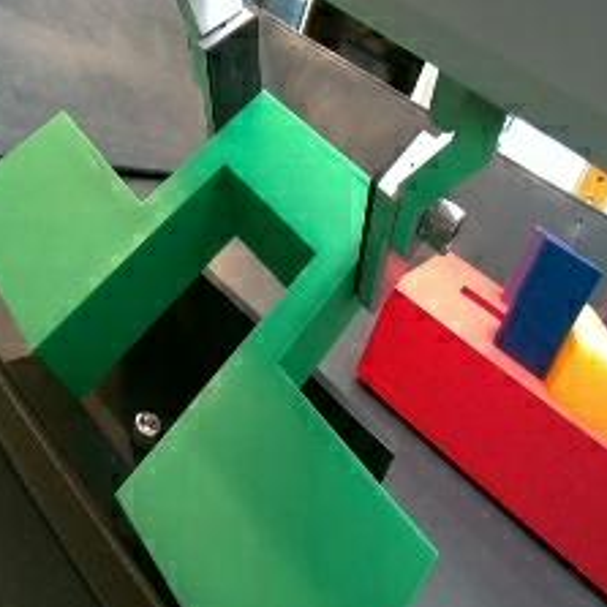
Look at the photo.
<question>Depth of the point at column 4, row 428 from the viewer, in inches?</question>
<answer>3.6 inches</answer>
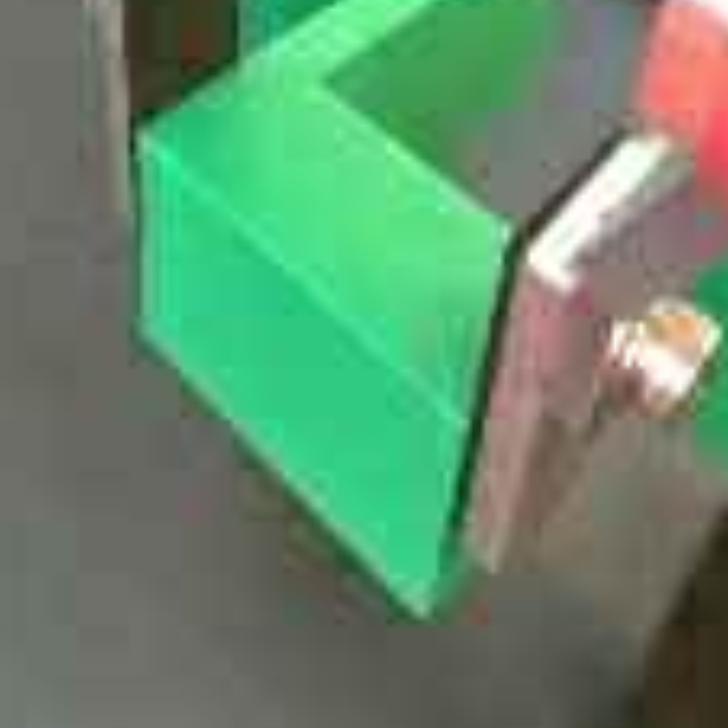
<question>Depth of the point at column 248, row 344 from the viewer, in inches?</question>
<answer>6.2 inches</answer>
